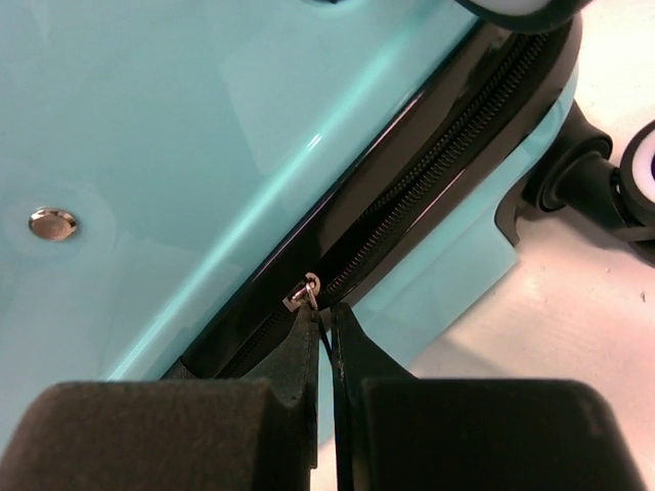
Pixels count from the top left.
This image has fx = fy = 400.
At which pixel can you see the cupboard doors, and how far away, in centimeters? Not in frame
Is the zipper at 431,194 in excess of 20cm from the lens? No
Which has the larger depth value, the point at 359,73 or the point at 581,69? The point at 581,69
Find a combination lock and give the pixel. No combination lock in this image
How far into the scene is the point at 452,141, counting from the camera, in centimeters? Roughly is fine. 13cm
